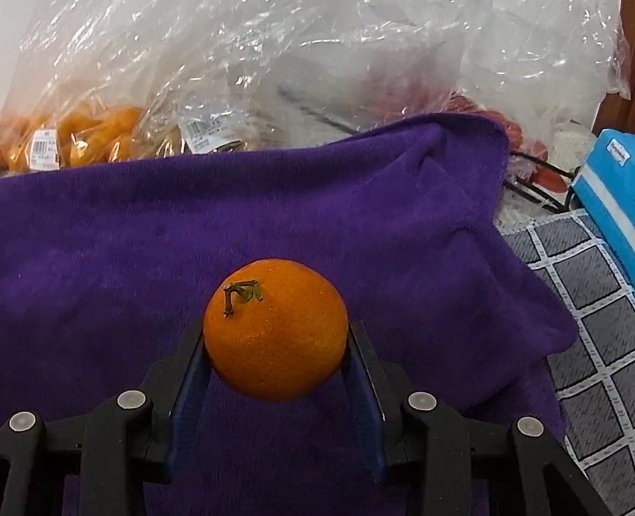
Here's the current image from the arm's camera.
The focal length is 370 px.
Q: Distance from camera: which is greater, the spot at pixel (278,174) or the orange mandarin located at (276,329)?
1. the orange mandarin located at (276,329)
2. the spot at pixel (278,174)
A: 2.
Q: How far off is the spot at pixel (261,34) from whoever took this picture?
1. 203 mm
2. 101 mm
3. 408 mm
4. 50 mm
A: 1.
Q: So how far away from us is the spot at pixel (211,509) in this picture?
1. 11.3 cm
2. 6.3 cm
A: 1.
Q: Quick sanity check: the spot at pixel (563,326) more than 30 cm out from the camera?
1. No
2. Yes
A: 1.
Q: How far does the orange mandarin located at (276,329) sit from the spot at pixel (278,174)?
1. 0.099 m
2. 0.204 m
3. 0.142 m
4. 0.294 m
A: 3.
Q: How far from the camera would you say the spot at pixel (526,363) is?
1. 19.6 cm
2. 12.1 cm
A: 2.
